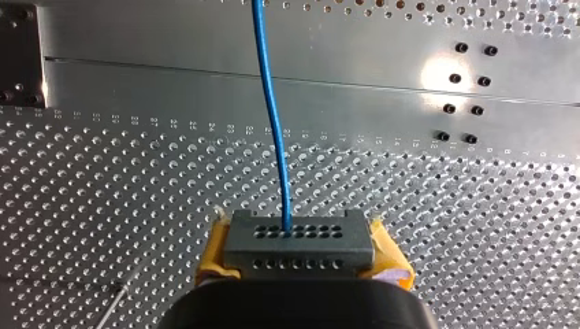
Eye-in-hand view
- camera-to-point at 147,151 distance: 0.443 metres
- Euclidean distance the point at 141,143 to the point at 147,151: 0.010 metres
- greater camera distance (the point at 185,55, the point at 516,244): the point at 516,244
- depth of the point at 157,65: 0.416 metres
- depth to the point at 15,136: 0.436 metres
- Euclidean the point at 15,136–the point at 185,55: 0.202 metres
